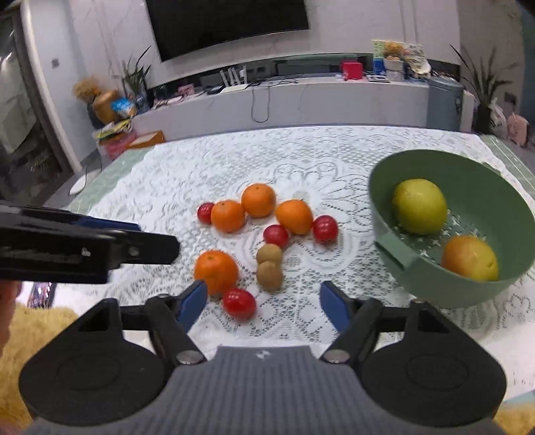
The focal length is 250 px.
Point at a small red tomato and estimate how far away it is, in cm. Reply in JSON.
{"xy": [238, 302], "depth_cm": 22.1}
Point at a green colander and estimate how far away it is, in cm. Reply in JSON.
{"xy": [463, 183], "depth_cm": 24.1}
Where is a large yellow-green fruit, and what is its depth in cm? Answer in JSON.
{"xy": [418, 203], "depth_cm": 23.0}
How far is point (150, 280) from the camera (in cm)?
29.0
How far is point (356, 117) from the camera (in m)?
1.544
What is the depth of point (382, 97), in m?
1.401
